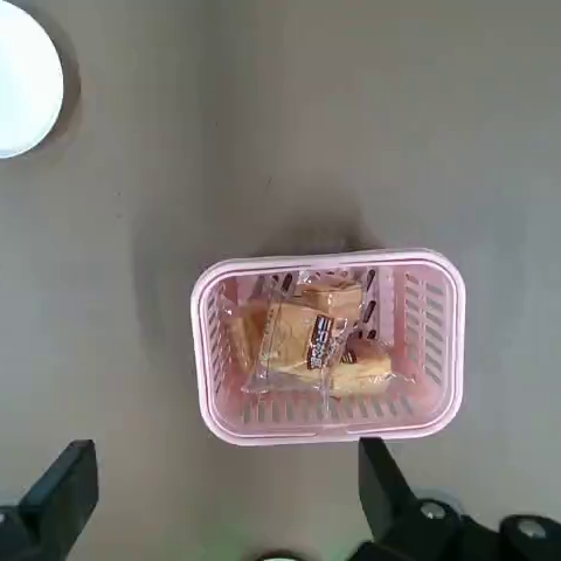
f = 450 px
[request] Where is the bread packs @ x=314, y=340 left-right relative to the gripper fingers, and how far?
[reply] 69mm to the right.
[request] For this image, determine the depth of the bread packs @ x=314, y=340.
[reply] Maybe 474mm.
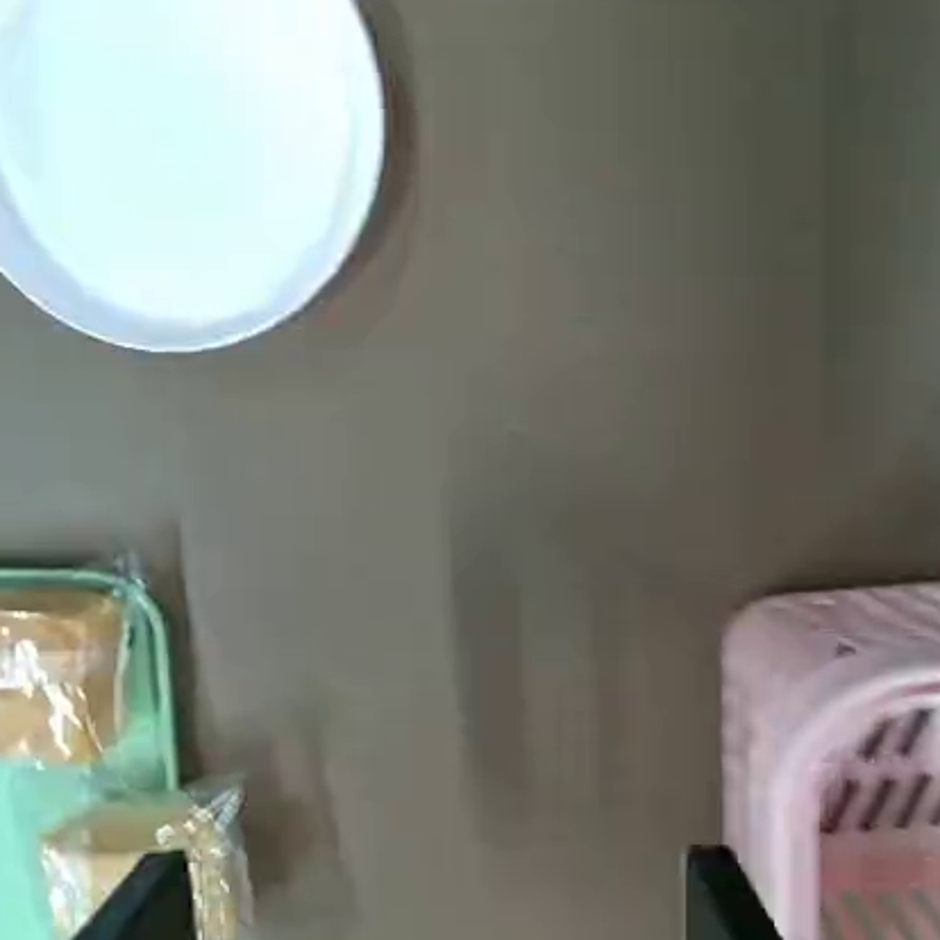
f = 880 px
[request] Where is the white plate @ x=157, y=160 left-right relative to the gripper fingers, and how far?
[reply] 138mm to the left.
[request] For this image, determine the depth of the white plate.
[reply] Maybe 376mm.
